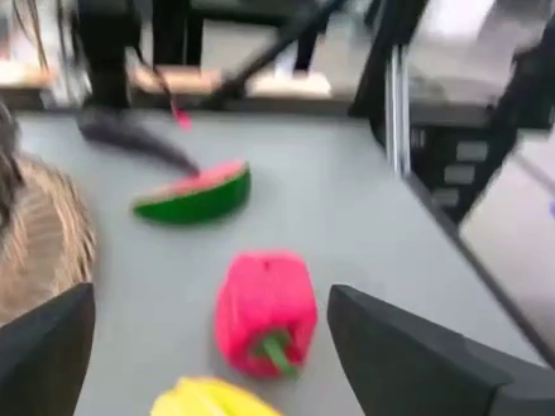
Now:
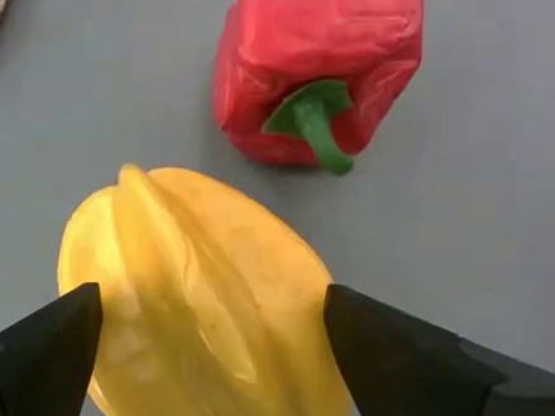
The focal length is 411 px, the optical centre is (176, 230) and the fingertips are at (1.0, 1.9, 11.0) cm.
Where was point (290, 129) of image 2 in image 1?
[261, 354]
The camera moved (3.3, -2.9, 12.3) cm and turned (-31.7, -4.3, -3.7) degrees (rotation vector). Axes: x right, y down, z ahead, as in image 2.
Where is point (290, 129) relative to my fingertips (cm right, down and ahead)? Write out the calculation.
Same point in image 1: (261, 354)
Lens distortion: small
Corrected for the turn = (261, 354) rotated by (31.7, 4.3, 3.7) degrees = (292, 127)
Parallax in x = 292 - 290 = 2 px, too small to triangulate
Estimated depth ≈ 13.7 cm
Right of the camera = (x - centre x) · depth / focal length = (290 - 176) · 13.7 / 411 = 3.8 cm
Down from the camera = (y - centre y) · depth / focal length = (129 - 230) · 13.7 / 411 = -3.4 cm
From the fingertips = (right, down, depth) - fingertips = (3.8, -3.4, 13.7) - (1.0, 1.9, 11.0) = (2.8, -5.3, 2.7) cm
Between the fingers? no
